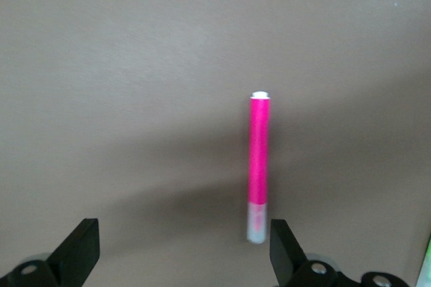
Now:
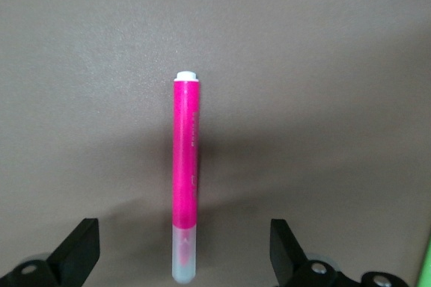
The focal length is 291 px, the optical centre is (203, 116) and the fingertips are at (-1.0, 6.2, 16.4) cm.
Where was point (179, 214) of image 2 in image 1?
[254, 195]
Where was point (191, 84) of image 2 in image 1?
[264, 101]
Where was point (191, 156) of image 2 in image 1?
[264, 154]
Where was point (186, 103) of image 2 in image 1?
[260, 115]
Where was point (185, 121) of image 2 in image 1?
[260, 128]
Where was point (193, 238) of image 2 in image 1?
[265, 211]
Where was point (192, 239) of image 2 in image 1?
[264, 212]
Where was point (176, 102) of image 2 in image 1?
[252, 114]
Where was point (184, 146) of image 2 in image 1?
[258, 146]
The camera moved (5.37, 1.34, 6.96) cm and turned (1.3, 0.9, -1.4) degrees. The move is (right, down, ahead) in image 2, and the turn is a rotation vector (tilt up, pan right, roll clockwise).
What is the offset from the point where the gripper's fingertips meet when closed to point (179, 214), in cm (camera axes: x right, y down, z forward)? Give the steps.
Same point in image 1: (254, 195)
Lens distortion: small
Corrected for the turn = (254, 195) rotated by (-1.3, -0.9, 1.4) degrees = (248, 203)
Disparity in x = 248 - 179 = 69 px
Pixels from centre = 248 - 203 = 45 px
Depth = (focal length * move right - pixels from centre * move ahead) / disparity = (291 * 5.37 - 45 * 6.96) / 69 = (1562.67 - 313.2) / 69 = 1249.47 / 69 = 18.1 cm
Right of the camera = (x - centre x) * depth / focal length = (179 - 203) * 18.1 / 291 = -1.5 cm
Down from the camera = (y - centre y) * depth / focal length = (214 - 116) * 18.1 / 291 = 6.1 cm
From the fingertips = (right, down, depth) - fingertips = (-1.5, 6.1, 18.1) - (-1.0, 6.2, 16.4) = (-0.5, -0.1, 1.7) cm
Between the fingers? no
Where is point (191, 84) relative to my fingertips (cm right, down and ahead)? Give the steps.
Same point in image 1: (264, 101)
Lens distortion: small
Corrected for the turn = (264, 101) rotated by (-1.3, -0.9, 1.4) degrees = (259, 109)
Disparity in x = 259 - 191 = 68 px
Pixels from centre = 259 - 203 = 56 px
Depth = (focal length * move right - pixels from centre * move ahead) / disparity = (291 * 5.37 - 56 * 6.96) / 68 = (1562.67 - 389.76) / 68 = 1172.91 / 68 = 17.2 cm
Right of the camera = (x - centre x) * depth / focal length = (191 - 203) * 17.2 / 291 = -0.7 cm
Down from the camera = (y - centre y) * depth / focal length = (84 - 116) * 17.2 / 291 = -1.9 cm
From the fingertips = (right, down, depth) - fingertips = (-0.7, -1.9, 17.2) - (-1.0, 6.2, 16.4) = (0.3, -8.1, 0.8) cm
Between the fingers? no
